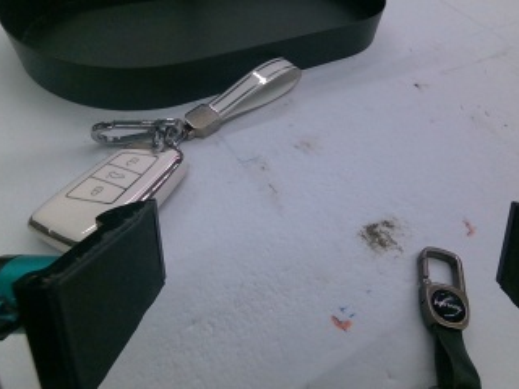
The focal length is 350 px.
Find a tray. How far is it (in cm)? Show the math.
Pixel: (132, 54)
Endpoints: (18, 55), (347, 55)
Apparent span = 347 - 18 = 329 px
Physical span ≈ 22.5 cm
Depth = focal length · physical span / apparent span = 350 · 22.5 / 329 = 23.9 cm
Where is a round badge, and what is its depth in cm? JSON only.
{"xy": [448, 307], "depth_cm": 16.0}
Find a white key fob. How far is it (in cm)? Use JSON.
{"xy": [138, 174], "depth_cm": 16.6}
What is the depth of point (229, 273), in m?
0.162
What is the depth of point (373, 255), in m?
0.180
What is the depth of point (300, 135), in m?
0.227
